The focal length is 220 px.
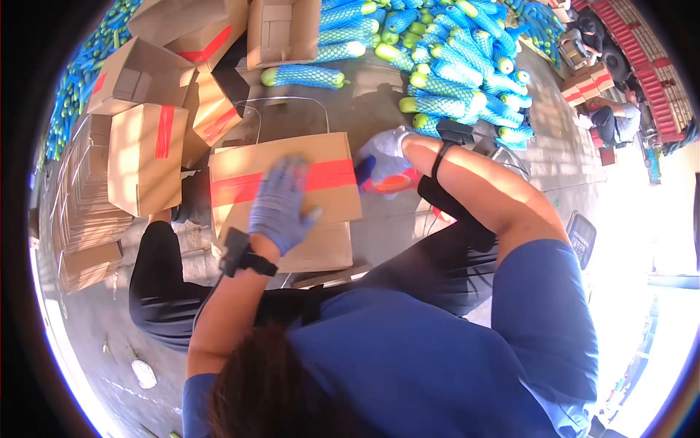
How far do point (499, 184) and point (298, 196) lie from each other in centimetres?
32.2

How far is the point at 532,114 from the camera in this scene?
0.955 metres

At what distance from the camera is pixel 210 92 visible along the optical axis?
0.459 meters

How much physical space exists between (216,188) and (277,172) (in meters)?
0.132

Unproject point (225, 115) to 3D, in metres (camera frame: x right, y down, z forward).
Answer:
(-0.454, -0.338, 0.536)

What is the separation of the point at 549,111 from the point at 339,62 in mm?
1355

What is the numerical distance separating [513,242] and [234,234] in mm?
382

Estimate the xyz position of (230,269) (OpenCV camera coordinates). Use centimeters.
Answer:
(-19.7, 6.5, 26.8)

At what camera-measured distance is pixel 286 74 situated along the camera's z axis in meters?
0.623

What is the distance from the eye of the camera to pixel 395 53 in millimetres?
706

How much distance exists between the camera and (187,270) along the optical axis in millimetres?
587

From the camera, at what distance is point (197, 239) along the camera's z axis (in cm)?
60.1

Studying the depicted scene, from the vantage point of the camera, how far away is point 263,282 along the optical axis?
0.318 metres

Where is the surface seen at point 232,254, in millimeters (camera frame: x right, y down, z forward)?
(-195, 45, 273)

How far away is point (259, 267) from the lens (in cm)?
30.6

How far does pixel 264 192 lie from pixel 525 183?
1.360ft

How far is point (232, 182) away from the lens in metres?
0.354
